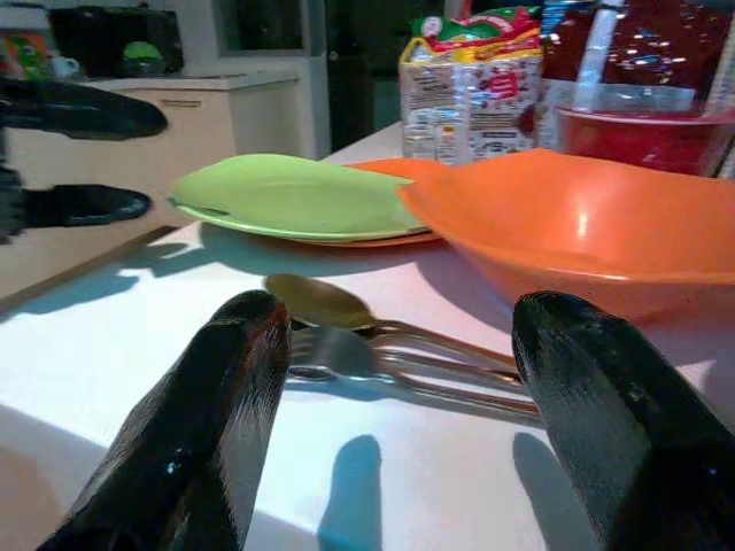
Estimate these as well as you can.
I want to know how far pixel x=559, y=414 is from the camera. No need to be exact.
Somewhere near 8 centimetres.

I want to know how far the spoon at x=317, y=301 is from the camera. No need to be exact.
Somewhere near 24 centimetres.

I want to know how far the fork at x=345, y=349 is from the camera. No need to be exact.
Somewhere near 19 centimetres.

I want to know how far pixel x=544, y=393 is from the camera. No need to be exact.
Somewhere near 9 centimetres.

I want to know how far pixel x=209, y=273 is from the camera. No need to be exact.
Somewhere near 29 centimetres.

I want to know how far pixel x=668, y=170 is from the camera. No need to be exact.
Somewhere near 33 centimetres.

